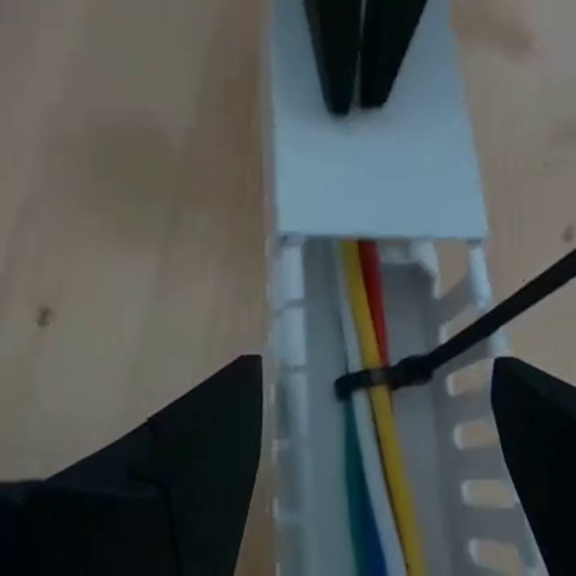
My fingers reach the white strip at (360,399) once I move zero millimetres to the left, twenty-two millimetres down and twenty-seven millimetres forward.
